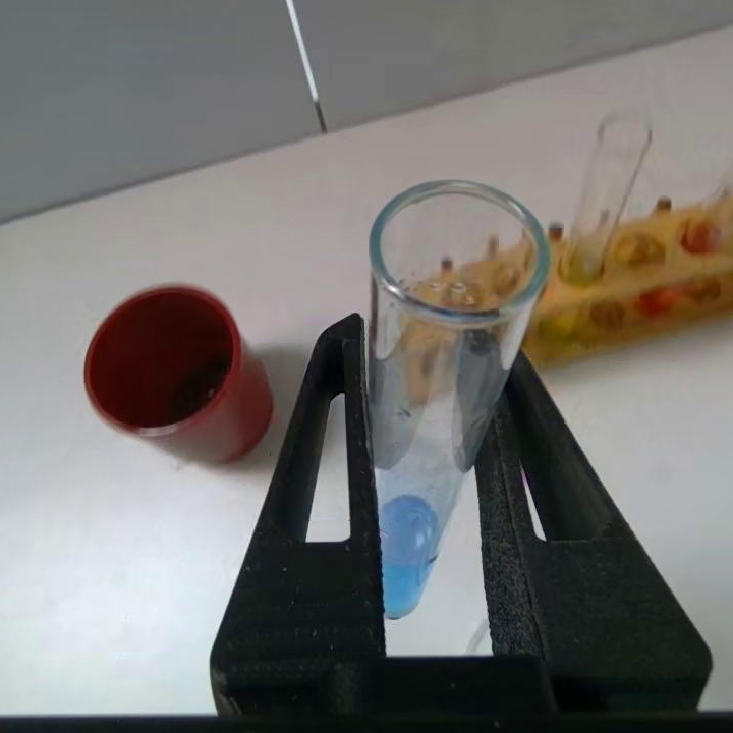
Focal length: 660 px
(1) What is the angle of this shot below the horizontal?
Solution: 66 degrees
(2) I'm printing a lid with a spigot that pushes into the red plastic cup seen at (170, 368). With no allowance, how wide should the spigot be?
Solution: 8cm
